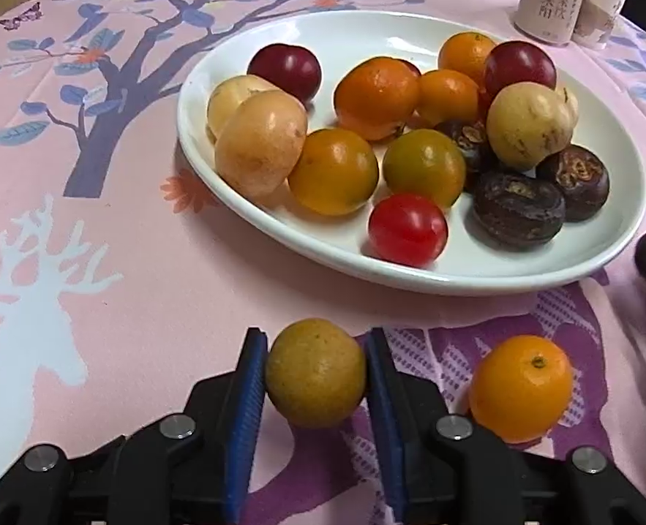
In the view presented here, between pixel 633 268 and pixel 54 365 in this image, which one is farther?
pixel 633 268

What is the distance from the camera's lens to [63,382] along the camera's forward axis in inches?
5.75

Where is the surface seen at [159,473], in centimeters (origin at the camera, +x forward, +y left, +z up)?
(6.7, 2.7, -3.6)

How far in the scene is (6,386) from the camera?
0.456ft

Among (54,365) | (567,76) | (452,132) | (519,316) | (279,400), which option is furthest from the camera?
(567,76)

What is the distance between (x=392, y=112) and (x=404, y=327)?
105mm

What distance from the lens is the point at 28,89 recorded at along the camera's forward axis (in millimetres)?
273

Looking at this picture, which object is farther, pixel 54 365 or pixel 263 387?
pixel 54 365

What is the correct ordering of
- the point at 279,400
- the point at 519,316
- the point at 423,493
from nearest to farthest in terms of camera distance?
the point at 423,493 < the point at 279,400 < the point at 519,316

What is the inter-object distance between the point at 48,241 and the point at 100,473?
0.153 metres

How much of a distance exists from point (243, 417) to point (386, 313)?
3.91 inches

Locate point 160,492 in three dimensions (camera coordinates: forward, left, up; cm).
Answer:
(6.3, 2.6, -3.8)

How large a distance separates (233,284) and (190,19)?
29.5 centimetres

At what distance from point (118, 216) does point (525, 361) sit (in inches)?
7.26

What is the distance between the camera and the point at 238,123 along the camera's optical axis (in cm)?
16.4

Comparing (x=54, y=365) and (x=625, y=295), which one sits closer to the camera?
(x=54, y=365)

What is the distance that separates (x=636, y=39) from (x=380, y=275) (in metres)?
0.557

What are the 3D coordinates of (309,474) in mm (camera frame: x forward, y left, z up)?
(136, 4, -70)

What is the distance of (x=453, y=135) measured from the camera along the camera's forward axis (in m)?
0.205

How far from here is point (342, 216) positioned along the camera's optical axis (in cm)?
19.3

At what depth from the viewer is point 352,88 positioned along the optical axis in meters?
0.208

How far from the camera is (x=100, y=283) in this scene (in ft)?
0.577

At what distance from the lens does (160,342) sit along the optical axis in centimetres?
16.2
